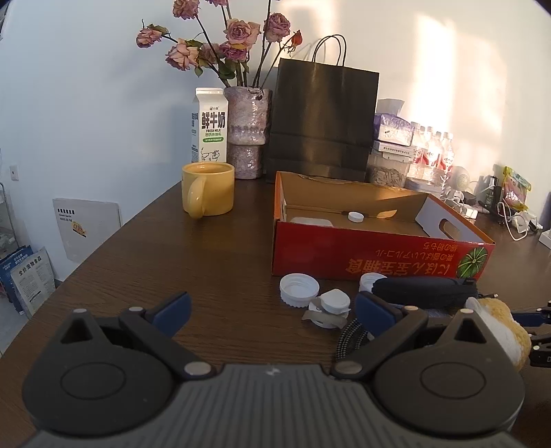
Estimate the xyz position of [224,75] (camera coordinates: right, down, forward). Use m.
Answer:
(-0.121, -0.375, 0.540)

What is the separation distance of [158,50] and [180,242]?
0.678 metres

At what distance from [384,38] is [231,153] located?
1.900 ft

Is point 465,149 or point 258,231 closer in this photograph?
point 258,231

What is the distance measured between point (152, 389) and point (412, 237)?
0.293 meters

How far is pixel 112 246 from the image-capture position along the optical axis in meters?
0.320

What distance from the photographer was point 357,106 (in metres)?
0.557

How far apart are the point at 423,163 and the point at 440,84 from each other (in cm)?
28.4

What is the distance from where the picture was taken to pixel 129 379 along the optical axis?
4.8 cm

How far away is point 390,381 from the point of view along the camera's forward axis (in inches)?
1.97

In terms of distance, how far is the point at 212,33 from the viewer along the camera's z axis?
58.5cm

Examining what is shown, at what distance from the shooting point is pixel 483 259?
28.2 centimetres

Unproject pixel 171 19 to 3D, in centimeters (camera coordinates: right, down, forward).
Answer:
(-32.2, -66.2, 55.9)

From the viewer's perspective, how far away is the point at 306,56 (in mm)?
605

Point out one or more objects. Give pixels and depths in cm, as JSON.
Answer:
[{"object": "milk carton", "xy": [209, 126], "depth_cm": 54.8}, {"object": "black paper bag", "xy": [322, 121], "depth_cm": 58.8}, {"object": "yellow mug", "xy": [207, 192], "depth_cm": 41.1}, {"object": "red cardboard box", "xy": [379, 257], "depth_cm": 28.1}, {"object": "white ribbed cap", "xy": [299, 288], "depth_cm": 25.8}, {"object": "small white cap", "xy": [355, 216], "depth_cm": 46.7}]

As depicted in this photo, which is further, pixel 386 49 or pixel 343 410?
pixel 386 49

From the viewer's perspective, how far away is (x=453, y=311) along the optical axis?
0.211m

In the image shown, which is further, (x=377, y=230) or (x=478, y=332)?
(x=377, y=230)
